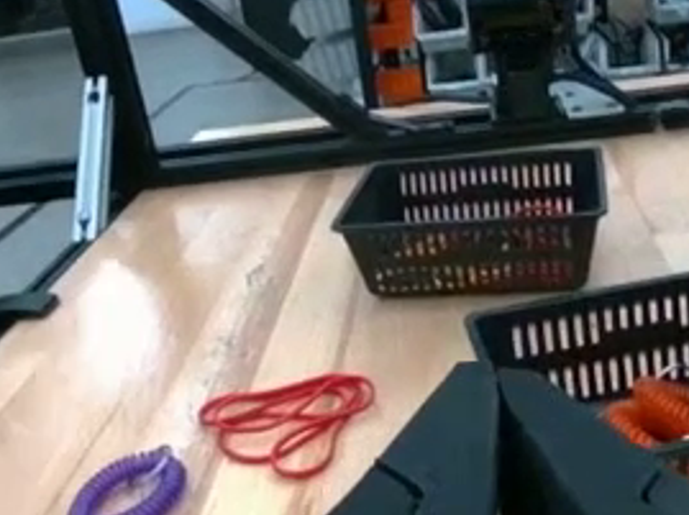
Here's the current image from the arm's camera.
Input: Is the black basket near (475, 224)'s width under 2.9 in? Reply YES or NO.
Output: NO
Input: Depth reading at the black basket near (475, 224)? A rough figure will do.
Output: About 18 in from the camera.
